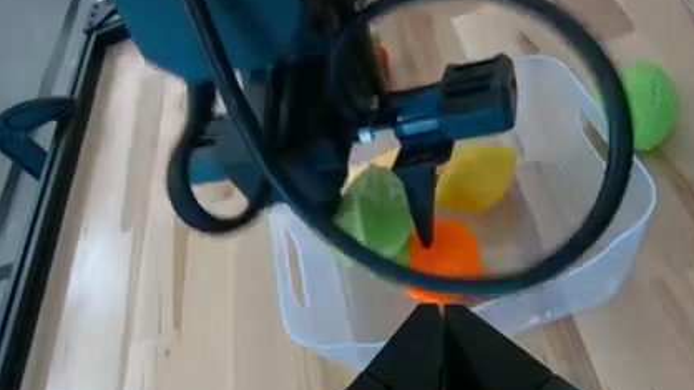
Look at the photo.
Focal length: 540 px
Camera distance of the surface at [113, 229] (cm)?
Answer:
49.7 cm.
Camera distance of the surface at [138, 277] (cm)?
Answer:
44.9 cm.
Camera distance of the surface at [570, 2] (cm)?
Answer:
45.8 cm.
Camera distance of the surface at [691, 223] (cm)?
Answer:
30.1 cm.
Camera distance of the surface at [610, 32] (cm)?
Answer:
42.1 cm.
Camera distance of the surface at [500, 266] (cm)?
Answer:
33.3 cm.
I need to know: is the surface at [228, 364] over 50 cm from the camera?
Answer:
Nope.
